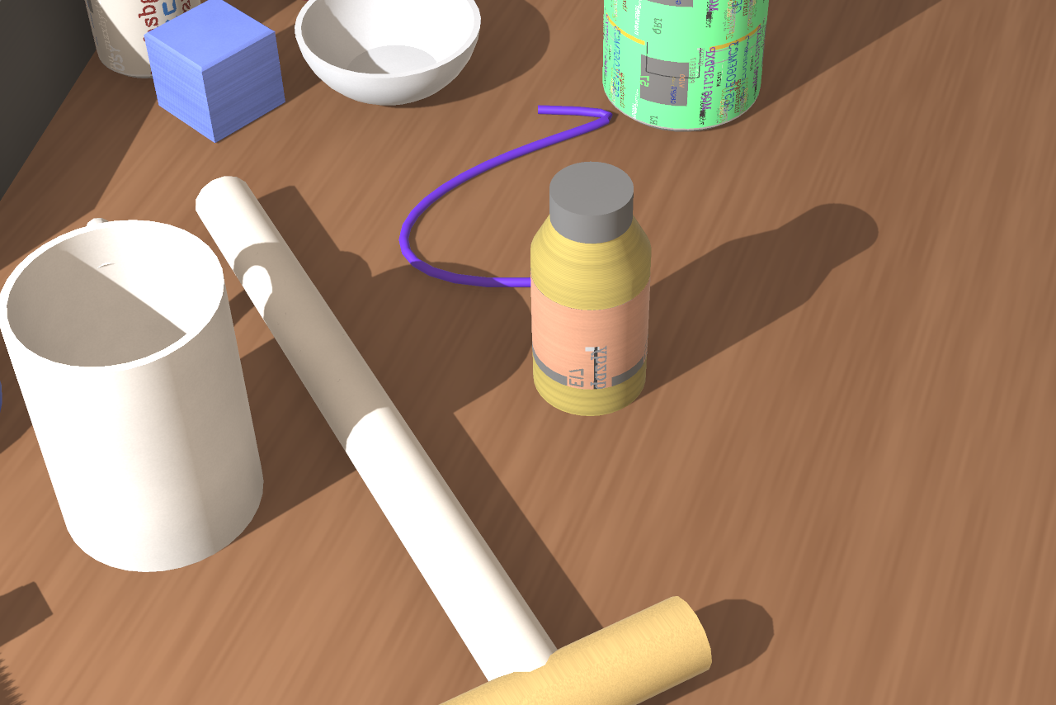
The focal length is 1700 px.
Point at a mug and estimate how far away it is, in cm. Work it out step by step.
Position in the image: (144, 423)
Opposite edges: (86, 224), (198, 560)
Apparent span = √((198 - 86)² + (560 - 224)²) = 354 px
Actual span ≈ 12.5 cm
Depth = focal length × actual span / apparent span = 1700 × 12.5 / 354 = 60.0 cm
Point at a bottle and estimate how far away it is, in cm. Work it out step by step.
Position in the image: (590, 293)
Opposite edges: (531, 288), (649, 288)
Apparent span = 649 - 531 = 118 px
Actual span ≈ 4.3 cm
Depth = focal length × actual span / apparent span = 1700 × 4.3 / 118 = 61.9 cm
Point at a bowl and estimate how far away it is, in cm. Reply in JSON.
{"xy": [388, 45], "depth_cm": 82.5}
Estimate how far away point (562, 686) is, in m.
0.539
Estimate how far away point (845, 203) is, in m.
0.742
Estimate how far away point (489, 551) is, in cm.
58.5
